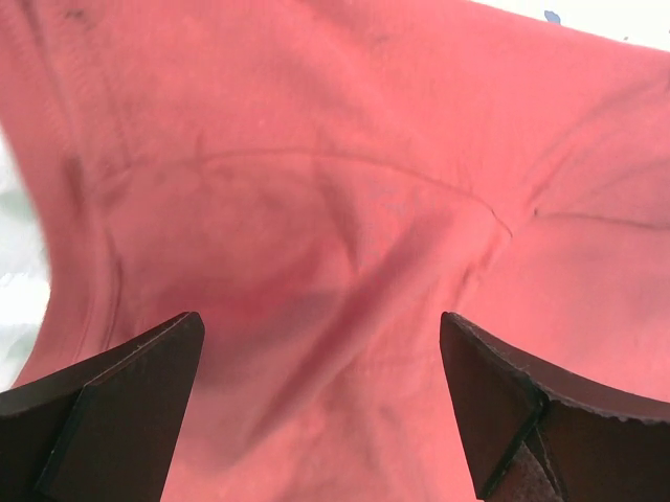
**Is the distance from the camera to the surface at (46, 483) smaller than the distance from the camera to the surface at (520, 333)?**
Yes

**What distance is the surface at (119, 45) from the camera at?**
0.160 m

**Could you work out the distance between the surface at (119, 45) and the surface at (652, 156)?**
0.327 m

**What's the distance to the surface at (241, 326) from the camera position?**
0.200 m

